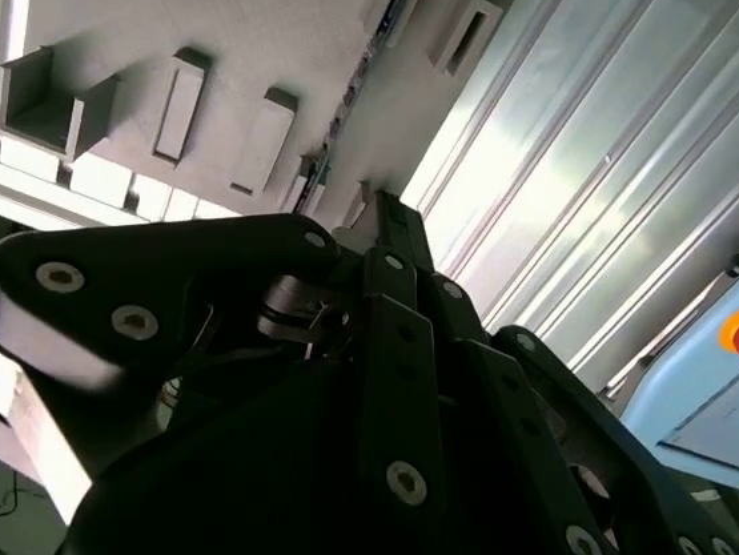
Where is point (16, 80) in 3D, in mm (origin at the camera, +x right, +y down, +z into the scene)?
(-161, -90, 231)

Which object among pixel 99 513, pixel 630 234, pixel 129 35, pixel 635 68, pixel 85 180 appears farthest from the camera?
pixel 630 234

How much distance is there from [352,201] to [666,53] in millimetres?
178

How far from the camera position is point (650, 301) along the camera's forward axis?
0.354 metres

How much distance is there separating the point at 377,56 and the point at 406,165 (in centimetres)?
6.1

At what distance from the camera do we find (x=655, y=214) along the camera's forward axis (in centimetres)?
31.7

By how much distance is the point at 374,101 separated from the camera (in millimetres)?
271

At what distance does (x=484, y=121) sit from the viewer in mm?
284

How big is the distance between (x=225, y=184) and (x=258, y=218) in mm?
194

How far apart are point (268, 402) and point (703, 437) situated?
396 mm

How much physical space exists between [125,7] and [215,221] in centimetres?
19.8

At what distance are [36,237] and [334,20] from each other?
0.207m

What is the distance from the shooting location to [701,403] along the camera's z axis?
35.2cm

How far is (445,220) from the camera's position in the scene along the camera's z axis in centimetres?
31.8

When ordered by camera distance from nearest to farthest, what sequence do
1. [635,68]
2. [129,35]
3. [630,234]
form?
[129,35]
[635,68]
[630,234]

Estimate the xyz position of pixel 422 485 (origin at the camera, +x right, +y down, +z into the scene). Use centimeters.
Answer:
(0.7, 2.7, 6.9)

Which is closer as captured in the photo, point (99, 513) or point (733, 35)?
point (99, 513)

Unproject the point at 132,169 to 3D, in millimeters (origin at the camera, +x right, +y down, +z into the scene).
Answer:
(-133, -61, 289)

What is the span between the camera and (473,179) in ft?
0.993

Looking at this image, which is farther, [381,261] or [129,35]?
[129,35]

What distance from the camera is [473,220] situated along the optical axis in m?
0.318

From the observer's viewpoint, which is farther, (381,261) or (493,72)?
(493,72)

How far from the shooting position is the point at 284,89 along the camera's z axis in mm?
265
